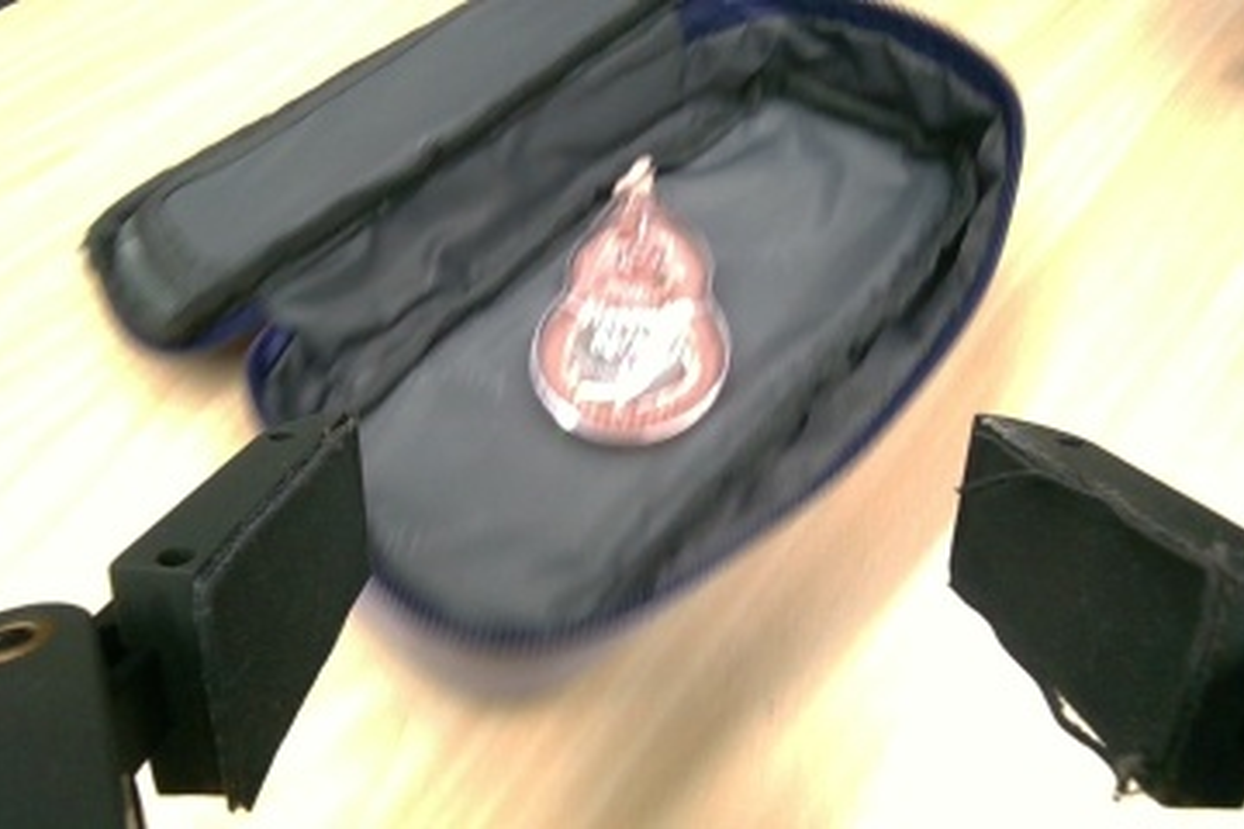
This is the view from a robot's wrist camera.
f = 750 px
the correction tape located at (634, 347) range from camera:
209mm
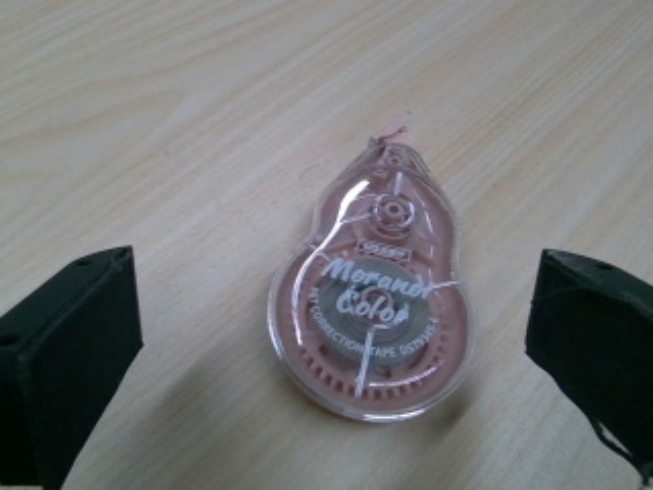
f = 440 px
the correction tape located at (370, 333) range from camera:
112mm
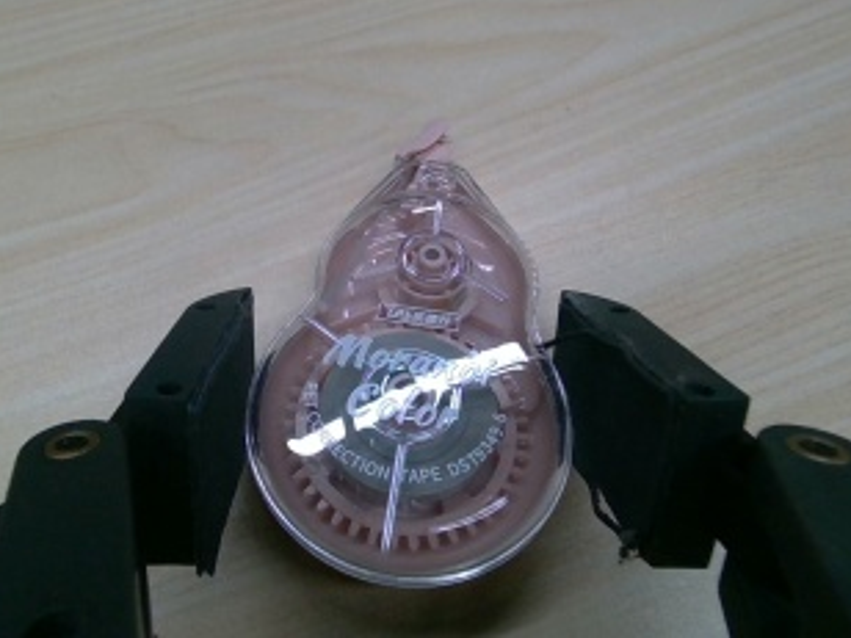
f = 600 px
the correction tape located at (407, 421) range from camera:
81mm
